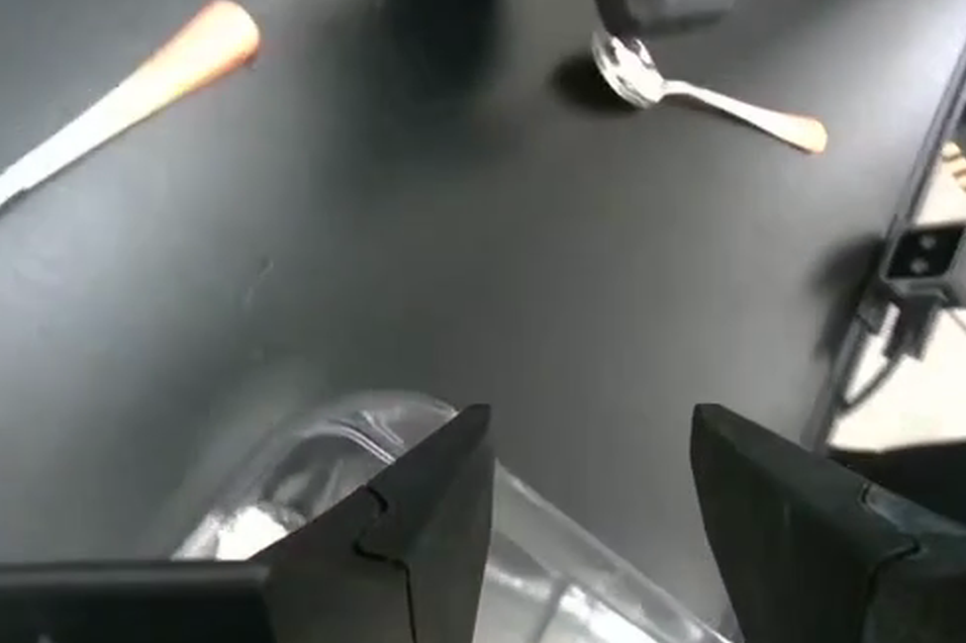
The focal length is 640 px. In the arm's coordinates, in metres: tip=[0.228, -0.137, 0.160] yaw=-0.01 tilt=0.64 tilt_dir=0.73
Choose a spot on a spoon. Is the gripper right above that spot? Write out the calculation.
Spoon: pixel (634, 82)
Spot straight below the gripper: (361, 395)
Gap right in the image ≈ 0.125 m
Gap up in the image ≈ 0.150 m
Image right, in the arm's axes = (cos(yaw), sin(yaw)) = (cos(-0.01), sin(-0.01)) = (1.000, -0.010)
Image up, in the arm's axes = (-sin(yaw), cos(yaw)) = (0.010, 1.000)
Move = gap right · image right + gap up · image up = 0.125 · (1.000, -0.010) + 0.150 · (0.010, 1.000) = (0.127, 0.149) m
Goal = tip + move = (0.228, -0.137) + (0.127, 0.149) = (0.355, 0.012) m
Distance to move = √(0.127² + 0.149²) = 0.196 m
Lined up (within 0.02 m)? 0.196 ≥ 0.02, so no
